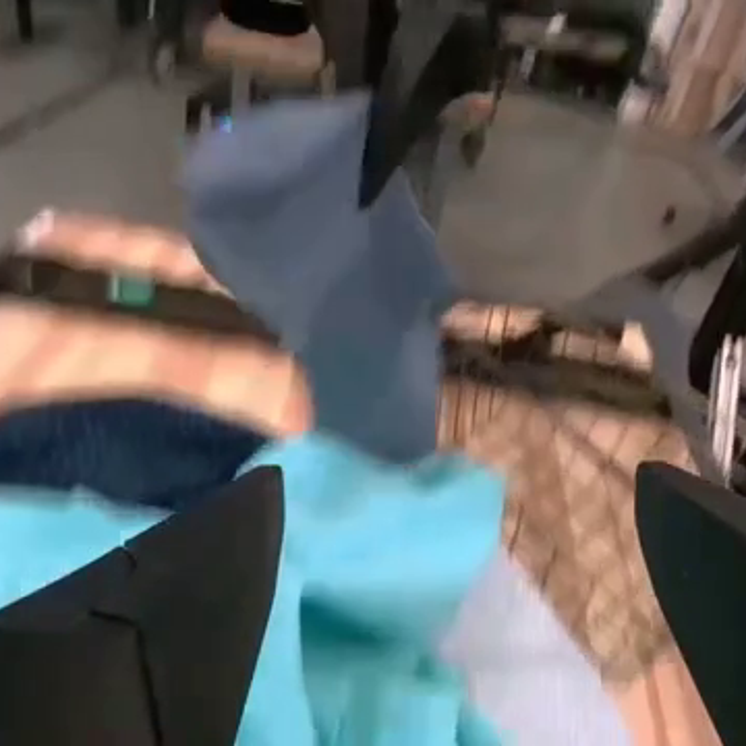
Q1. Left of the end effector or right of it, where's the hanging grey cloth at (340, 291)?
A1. left

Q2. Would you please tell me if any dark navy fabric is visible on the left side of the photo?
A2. Yes, there is.

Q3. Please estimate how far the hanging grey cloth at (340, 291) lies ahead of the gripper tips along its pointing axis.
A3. roughly 15.1 cm

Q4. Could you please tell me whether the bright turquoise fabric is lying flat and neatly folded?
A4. No, it is bunched up.

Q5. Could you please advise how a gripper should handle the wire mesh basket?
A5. Please grip it firmly by its rim and keep the jaws from snagging in the mesh.

